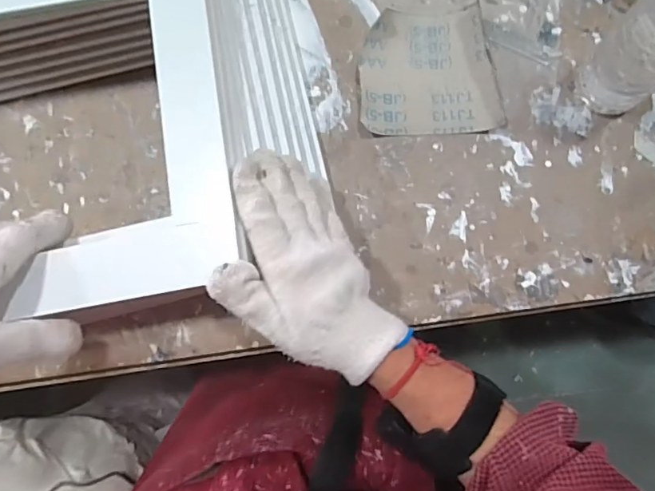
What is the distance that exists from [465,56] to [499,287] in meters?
0.212

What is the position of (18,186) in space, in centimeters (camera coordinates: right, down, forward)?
(-27.6, -5.6, 47.2)

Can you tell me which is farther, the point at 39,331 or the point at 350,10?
the point at 350,10

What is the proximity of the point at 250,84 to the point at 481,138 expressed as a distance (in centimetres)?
20.7

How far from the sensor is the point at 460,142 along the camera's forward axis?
0.425m

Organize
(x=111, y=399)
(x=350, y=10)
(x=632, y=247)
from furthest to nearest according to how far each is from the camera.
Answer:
1. (x=111, y=399)
2. (x=350, y=10)
3. (x=632, y=247)

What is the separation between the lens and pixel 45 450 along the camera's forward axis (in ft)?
2.159

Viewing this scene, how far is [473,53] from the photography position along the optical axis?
1.369 ft

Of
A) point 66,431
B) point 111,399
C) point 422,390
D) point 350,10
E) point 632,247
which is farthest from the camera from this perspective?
point 111,399

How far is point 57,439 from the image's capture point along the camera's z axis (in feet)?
2.211

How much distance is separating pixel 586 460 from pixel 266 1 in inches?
17.09

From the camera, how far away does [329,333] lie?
321 mm

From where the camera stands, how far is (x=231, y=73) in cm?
36.8

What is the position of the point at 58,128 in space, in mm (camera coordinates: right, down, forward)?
(-245, -111, 472)

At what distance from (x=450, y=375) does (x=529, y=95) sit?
26.2 cm

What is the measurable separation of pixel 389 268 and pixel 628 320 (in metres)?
0.991

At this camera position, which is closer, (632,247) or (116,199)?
(632,247)

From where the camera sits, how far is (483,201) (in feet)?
1.366

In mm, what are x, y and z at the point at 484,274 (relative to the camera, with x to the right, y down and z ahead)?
(137, 24, 411)

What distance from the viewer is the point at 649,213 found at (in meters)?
0.398

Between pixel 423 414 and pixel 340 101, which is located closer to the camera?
pixel 423 414

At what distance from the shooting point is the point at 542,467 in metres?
0.298

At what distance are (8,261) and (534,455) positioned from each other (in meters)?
0.345
